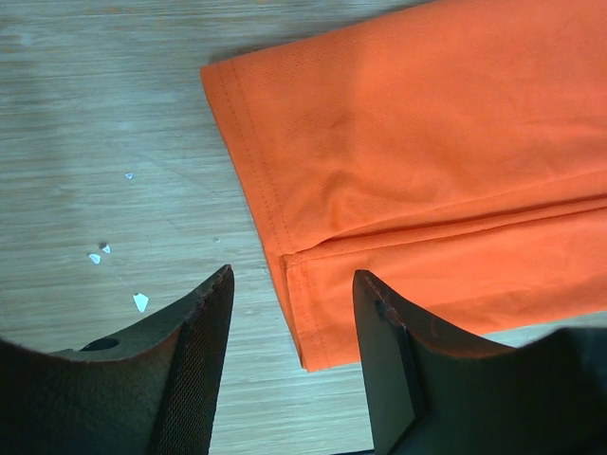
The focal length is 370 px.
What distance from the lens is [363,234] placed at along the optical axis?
0.747 feet

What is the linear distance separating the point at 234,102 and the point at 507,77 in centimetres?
13.9

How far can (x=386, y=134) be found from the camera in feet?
0.645

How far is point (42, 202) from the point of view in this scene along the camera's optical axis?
202 millimetres

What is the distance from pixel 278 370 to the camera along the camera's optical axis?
29.4 cm

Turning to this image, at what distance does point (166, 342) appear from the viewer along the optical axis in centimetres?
7.5

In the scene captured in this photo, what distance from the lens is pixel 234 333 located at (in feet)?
0.879

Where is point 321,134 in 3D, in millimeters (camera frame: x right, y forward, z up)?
(9, 195, 50)

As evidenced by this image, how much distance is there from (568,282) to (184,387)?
28.1 cm

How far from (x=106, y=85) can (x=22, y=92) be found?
3.9cm

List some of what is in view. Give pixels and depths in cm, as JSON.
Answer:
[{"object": "orange t-shirt", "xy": [427, 142], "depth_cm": 20.1}]

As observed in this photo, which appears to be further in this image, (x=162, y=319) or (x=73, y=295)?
(x=73, y=295)

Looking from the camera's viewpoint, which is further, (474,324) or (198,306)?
(474,324)

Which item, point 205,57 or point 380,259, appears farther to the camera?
point 380,259

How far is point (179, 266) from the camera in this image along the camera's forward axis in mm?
233

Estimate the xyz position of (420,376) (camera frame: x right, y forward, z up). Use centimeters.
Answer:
(2.2, 7.0, -2.8)

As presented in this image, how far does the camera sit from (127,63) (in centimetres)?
17.0

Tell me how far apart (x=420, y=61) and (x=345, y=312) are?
163mm
